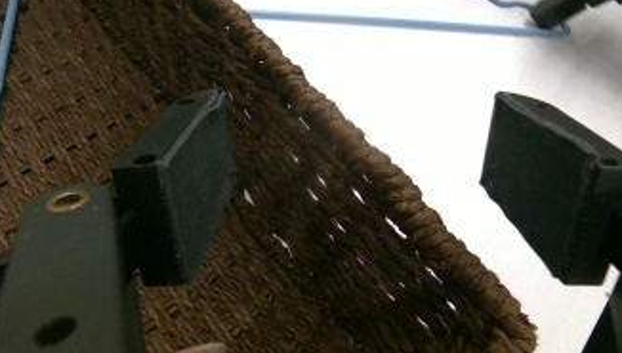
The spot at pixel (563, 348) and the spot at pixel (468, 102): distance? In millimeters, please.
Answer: 171mm
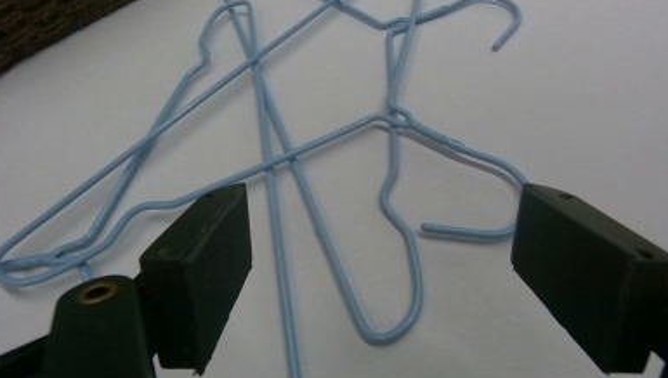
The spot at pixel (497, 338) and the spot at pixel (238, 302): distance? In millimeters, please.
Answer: 117mm
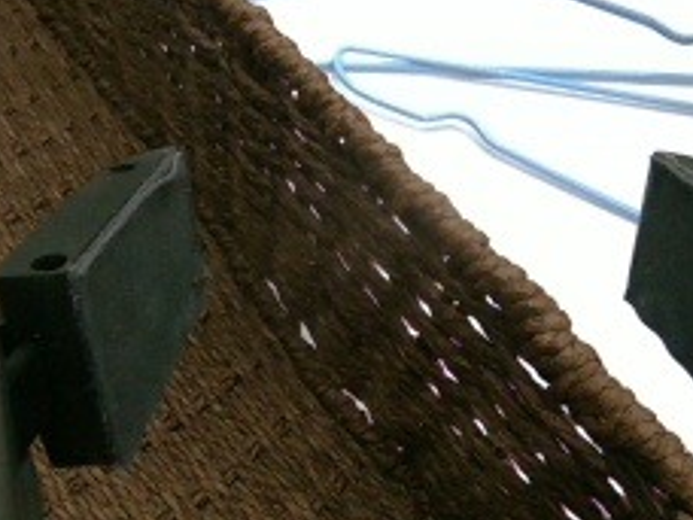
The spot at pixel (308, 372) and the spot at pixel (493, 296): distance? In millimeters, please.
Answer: 115mm
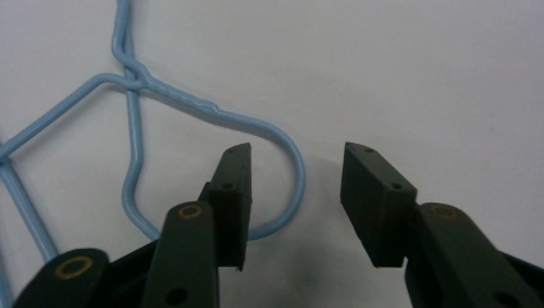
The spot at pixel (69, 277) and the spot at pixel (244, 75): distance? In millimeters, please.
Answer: 102mm
